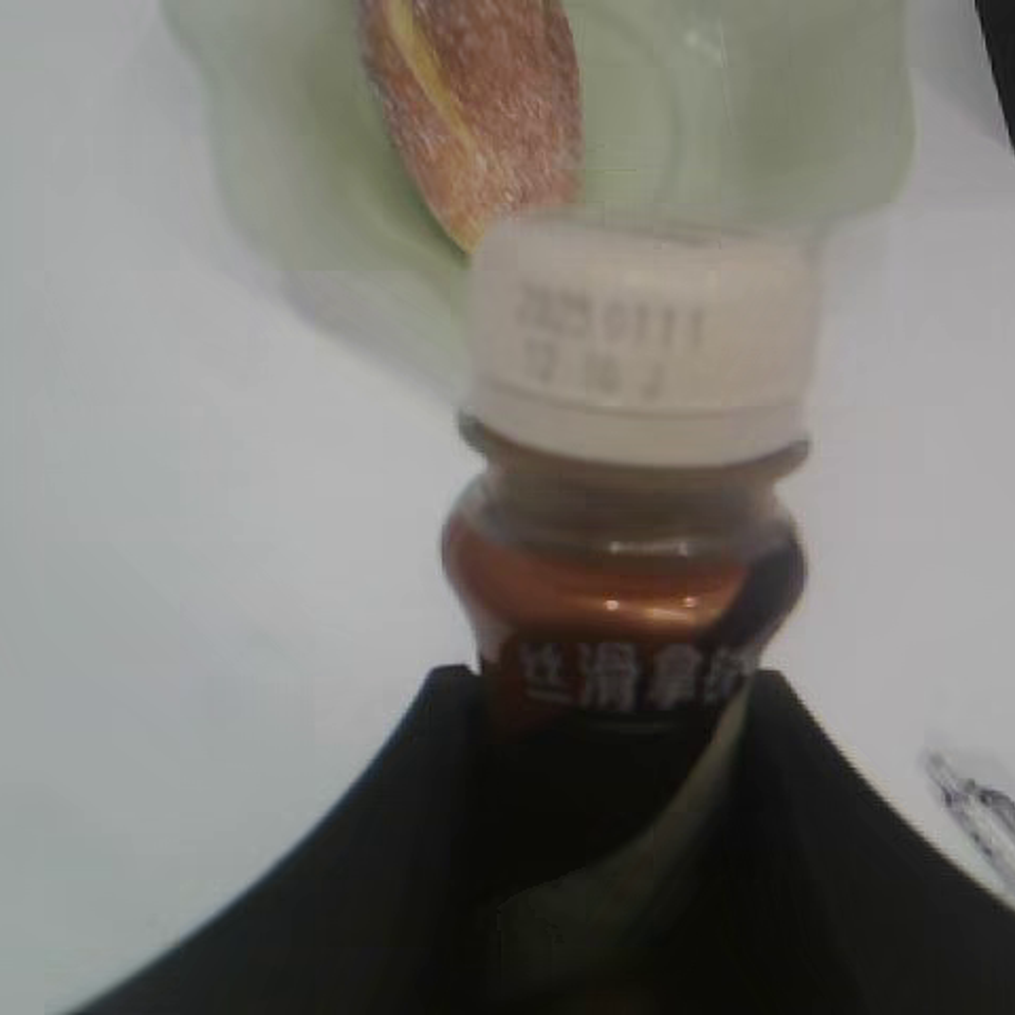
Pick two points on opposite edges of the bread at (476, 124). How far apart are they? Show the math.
True size: about 5.4 cm
Edges: (388, 124), (580, 124)
Size in pixels = 580 - 388 = 192 px
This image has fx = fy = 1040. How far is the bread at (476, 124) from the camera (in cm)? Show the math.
Distance from the camera = focal length * true size / size in pixels = 1040 * 5.4 / 192 = 29.2 cm
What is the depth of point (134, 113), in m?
0.335
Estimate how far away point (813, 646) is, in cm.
32.7
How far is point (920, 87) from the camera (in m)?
0.376
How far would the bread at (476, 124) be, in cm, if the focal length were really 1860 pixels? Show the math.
Distance from the camera = focal length * true size / size in pixels = 1860 * 5.4 / 192 = 52.3 cm
